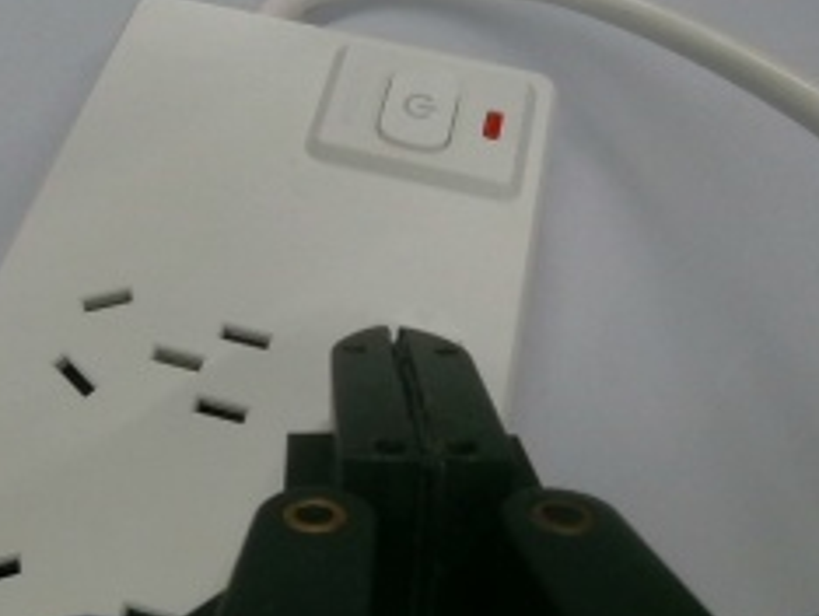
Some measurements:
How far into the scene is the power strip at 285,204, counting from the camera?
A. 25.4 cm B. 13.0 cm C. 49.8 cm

B.

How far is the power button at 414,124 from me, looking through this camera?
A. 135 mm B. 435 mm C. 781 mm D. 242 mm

A.

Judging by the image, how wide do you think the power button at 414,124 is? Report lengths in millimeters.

13 mm.

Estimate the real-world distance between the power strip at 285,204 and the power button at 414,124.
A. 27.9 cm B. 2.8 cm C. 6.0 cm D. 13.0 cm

B.

